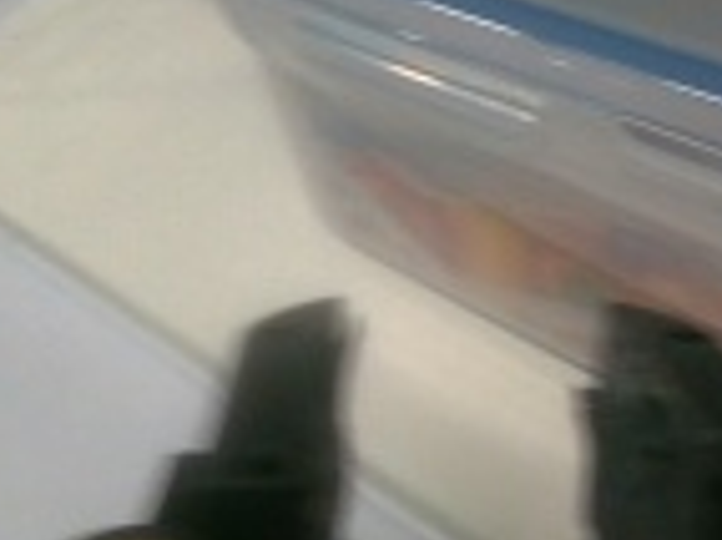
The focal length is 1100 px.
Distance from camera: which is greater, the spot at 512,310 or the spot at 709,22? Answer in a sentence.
The spot at 512,310, it's more distant.

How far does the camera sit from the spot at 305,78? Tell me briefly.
Looks like 6.4 in.

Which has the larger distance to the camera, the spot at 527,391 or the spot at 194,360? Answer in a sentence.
It would be the spot at 194,360.

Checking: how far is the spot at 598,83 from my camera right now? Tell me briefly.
Maybe 4.6 in.

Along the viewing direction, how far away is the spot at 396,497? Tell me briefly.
6.8 in or so.

